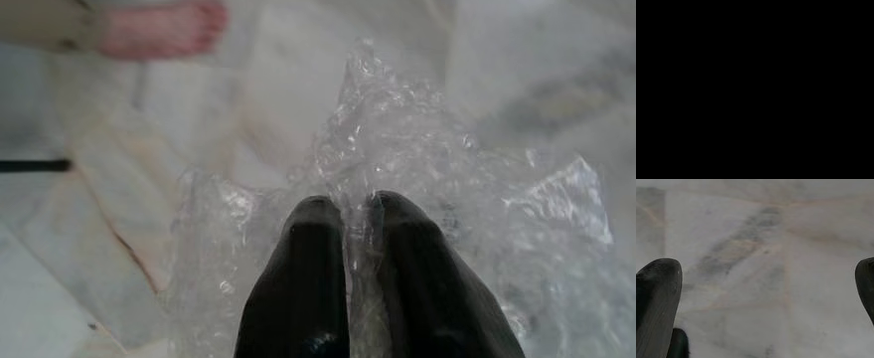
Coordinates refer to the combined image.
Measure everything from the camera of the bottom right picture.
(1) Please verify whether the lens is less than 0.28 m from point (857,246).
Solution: nope
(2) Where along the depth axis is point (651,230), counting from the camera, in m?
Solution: Point (651,230) sits 0.751 m from the camera.
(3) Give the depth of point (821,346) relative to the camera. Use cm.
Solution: In this image, the depth of point (821,346) is roughly 66.5 cm.
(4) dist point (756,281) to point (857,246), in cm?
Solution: Point (756,281) and point (857,246) sit about 27.5 cm from each other.
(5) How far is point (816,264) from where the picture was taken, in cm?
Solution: Relative to the camera, point (816,264) sits at a depth of 69.6 cm.
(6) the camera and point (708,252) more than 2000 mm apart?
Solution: nope
